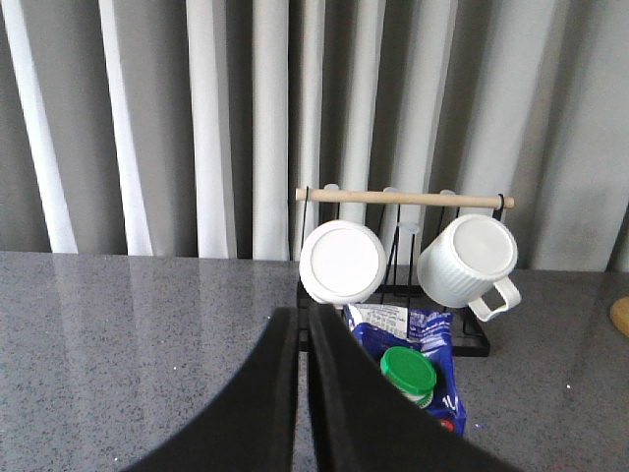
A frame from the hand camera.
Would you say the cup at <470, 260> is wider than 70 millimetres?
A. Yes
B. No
A.
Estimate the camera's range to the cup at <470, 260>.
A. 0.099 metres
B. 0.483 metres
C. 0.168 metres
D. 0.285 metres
B.
